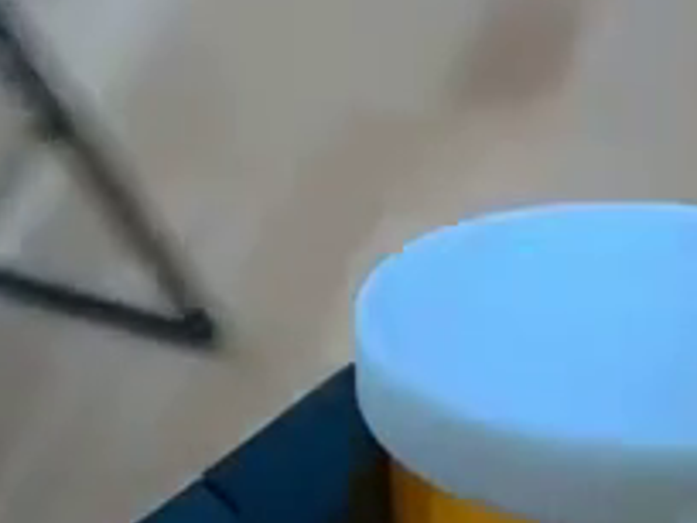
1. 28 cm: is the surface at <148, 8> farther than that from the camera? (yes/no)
yes
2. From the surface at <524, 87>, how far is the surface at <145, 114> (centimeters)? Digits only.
17.0
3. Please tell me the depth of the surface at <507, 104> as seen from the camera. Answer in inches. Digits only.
18.6
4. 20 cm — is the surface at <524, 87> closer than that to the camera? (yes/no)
no
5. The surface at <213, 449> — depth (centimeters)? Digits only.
41.8
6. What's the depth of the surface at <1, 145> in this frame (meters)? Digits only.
0.316
